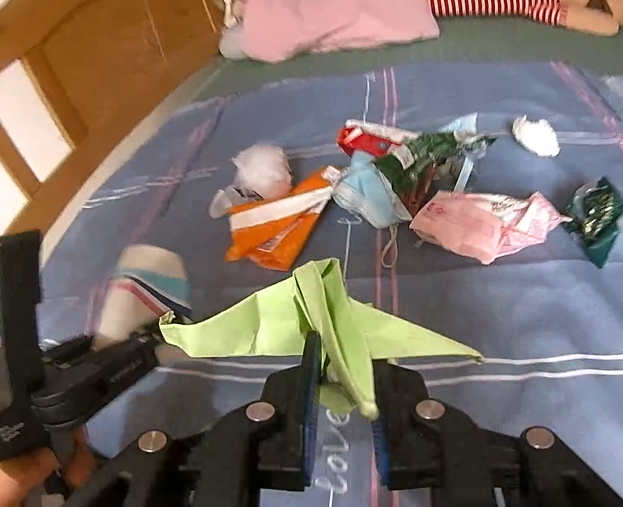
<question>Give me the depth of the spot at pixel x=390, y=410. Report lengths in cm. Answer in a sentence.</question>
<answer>The distance between the lens and the spot at pixel x=390, y=410 is 8.0cm.</answer>
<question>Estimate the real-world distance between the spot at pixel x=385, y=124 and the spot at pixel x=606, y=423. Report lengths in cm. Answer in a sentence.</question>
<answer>The segment joining the spot at pixel x=385, y=124 and the spot at pixel x=606, y=423 has a length of 44.6cm.</answer>
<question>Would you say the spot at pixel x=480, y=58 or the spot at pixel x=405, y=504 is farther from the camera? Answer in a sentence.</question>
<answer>Given the spot at pixel x=480, y=58 and the spot at pixel x=405, y=504, the farther one from the lens is the spot at pixel x=480, y=58.</answer>
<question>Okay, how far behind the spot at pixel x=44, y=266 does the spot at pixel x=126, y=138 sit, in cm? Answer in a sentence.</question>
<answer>Relative to the camera, the spot at pixel x=126, y=138 is deeper than the spot at pixel x=44, y=266 by 18.5cm.</answer>
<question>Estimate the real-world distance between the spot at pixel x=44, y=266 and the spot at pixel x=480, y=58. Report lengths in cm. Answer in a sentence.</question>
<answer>Going straight from the spot at pixel x=44, y=266 to the spot at pixel x=480, y=58 covers 90.2cm.</answer>
